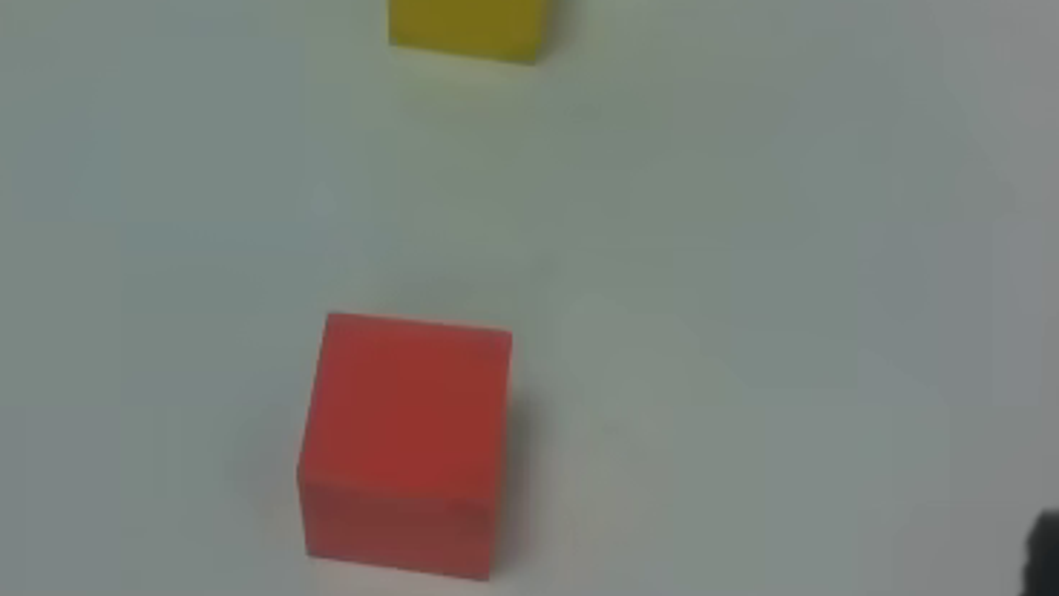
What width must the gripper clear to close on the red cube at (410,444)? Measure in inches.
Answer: About 1.6 inches.
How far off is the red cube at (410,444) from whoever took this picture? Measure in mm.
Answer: 356 millimetres, roughly.
